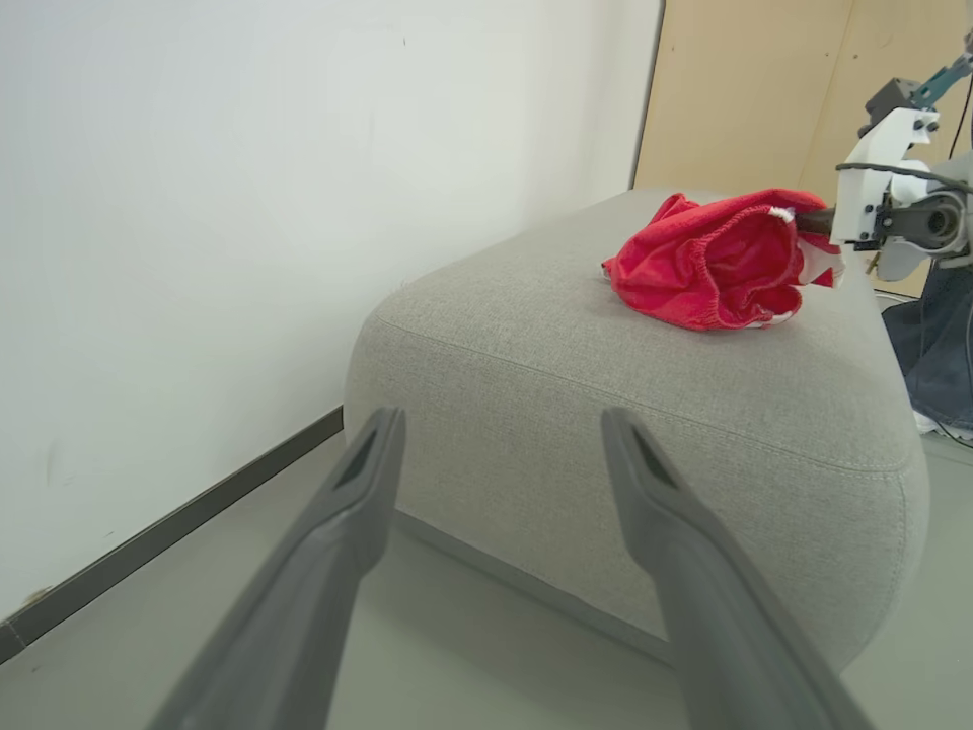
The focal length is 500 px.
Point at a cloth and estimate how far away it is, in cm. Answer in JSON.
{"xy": [709, 272], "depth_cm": 43.1}
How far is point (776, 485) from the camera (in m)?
0.359
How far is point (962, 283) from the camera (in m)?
0.848
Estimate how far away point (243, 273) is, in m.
0.619
